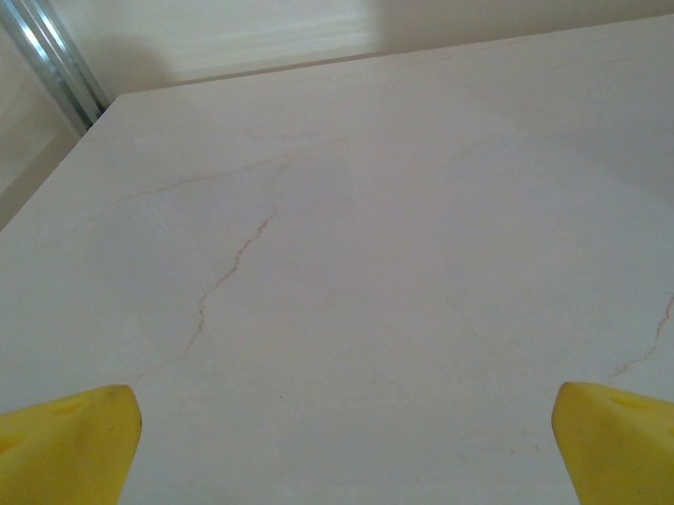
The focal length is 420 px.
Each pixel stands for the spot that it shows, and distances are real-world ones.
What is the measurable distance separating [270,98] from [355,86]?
77 mm

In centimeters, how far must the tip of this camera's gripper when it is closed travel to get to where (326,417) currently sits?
8.0

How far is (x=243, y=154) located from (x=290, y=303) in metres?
0.154

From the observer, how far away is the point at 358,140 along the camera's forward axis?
0.302 meters

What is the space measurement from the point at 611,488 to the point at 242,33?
1.460ft

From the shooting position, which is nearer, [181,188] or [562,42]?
[181,188]

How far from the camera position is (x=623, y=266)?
0.627 ft

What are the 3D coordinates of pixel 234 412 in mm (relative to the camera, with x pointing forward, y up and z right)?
(174, -68, -44)

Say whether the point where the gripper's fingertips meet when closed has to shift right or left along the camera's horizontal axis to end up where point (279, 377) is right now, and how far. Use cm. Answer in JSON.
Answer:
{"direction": "left", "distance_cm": 2.7}

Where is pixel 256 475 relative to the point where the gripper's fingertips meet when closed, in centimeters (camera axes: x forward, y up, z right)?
(6.2, -5.0, -3.2)

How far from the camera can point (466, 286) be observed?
0.199 metres

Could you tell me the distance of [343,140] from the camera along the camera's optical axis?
0.305 meters

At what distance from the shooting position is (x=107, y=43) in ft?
1.379

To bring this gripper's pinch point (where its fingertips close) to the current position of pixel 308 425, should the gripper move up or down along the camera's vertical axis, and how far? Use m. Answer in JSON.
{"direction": "down", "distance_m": 0.035}

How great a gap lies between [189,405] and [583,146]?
26.6cm

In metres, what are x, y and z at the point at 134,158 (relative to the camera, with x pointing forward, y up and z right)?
(0.340, 0.077, -0.168)

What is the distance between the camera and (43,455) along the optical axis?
0.218 ft

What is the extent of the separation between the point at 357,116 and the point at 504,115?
0.109 meters

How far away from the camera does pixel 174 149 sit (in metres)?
0.338

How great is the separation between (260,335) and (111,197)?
0.613ft

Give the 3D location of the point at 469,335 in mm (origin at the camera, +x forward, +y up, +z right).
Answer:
(181, -36, 57)

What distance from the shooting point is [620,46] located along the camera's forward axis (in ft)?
1.093

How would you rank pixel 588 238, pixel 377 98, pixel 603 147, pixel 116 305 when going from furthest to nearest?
pixel 377 98 > pixel 603 147 > pixel 116 305 > pixel 588 238

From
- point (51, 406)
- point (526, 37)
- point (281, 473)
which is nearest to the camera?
point (51, 406)

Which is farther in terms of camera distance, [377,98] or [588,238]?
[377,98]

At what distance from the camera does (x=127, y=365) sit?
20.0 cm
